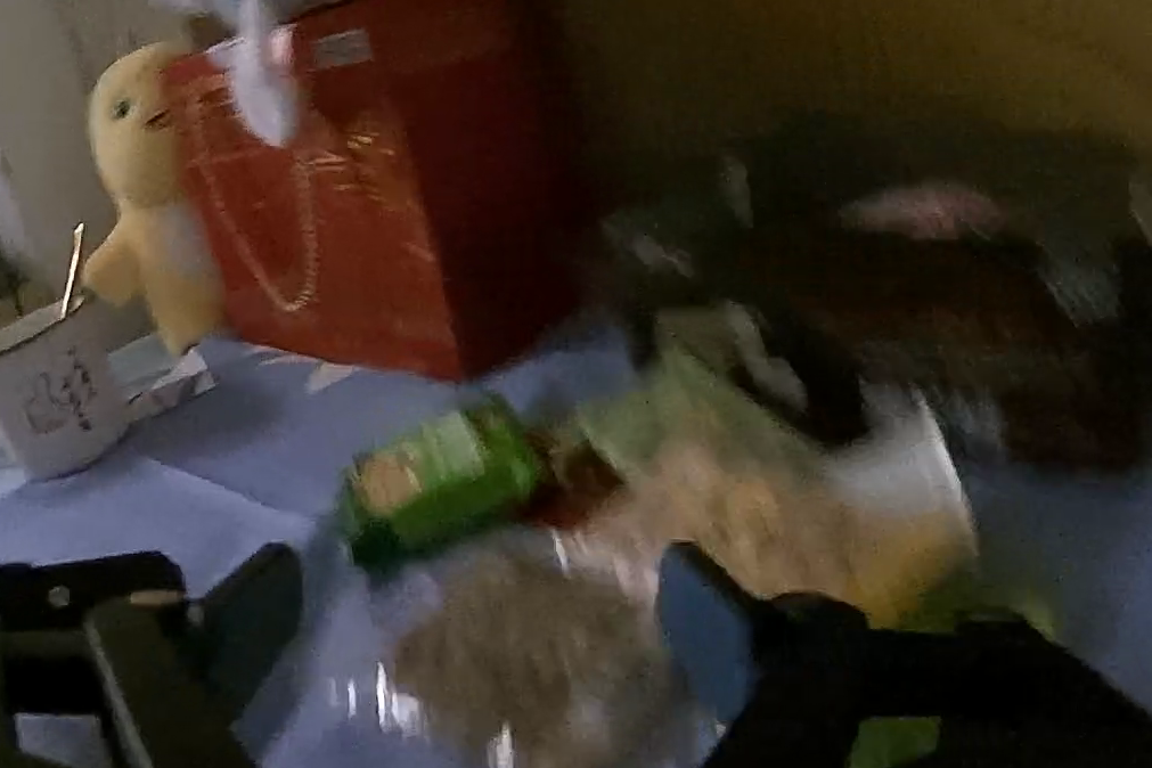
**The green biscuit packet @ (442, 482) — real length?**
~0.076m

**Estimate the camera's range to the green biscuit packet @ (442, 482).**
~0.280m

